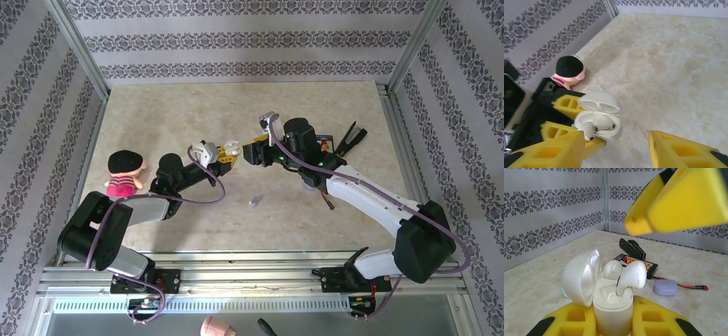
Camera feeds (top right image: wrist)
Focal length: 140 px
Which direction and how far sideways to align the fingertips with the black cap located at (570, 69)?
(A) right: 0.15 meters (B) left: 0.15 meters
B
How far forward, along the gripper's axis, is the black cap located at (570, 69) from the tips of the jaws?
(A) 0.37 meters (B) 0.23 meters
A
